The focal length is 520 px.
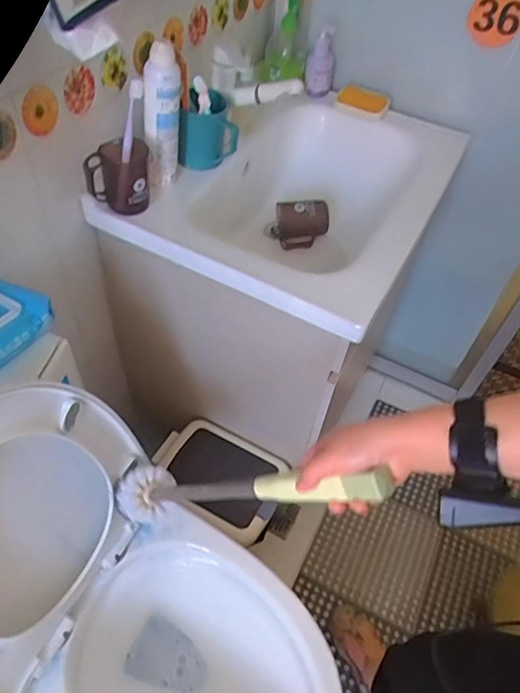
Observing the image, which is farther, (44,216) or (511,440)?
(44,216)

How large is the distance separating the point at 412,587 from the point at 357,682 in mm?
310

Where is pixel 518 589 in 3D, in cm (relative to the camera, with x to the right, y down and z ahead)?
(63.3, 59.6, 127.0)

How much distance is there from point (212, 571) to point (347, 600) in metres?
0.491

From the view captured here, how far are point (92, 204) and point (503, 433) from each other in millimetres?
667

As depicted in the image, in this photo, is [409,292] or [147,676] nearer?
[147,676]

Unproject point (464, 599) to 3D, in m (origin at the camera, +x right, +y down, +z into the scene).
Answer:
(0.519, 0.641, 1.313)

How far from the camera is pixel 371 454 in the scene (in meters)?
0.443

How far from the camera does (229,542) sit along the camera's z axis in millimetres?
894

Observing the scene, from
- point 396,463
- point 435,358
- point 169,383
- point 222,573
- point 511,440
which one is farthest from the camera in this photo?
point 435,358

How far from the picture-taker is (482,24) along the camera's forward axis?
2.923 feet

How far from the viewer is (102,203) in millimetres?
788

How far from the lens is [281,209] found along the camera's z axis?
1.012 m

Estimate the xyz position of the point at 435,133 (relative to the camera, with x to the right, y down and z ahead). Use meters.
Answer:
(0.346, -0.420, 1.022)

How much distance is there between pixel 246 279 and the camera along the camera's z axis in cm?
73.9

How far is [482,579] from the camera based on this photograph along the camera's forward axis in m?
1.294

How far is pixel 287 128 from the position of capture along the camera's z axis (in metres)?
1.105

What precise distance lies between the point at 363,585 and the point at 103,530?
0.735 m

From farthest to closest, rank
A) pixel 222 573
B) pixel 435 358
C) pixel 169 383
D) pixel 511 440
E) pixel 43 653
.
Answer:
pixel 435 358 > pixel 169 383 > pixel 222 573 > pixel 43 653 > pixel 511 440

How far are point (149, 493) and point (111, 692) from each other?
393 mm

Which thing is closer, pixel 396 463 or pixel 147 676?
pixel 396 463

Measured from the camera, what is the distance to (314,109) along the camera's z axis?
105.9 centimetres

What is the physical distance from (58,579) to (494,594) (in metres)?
1.062
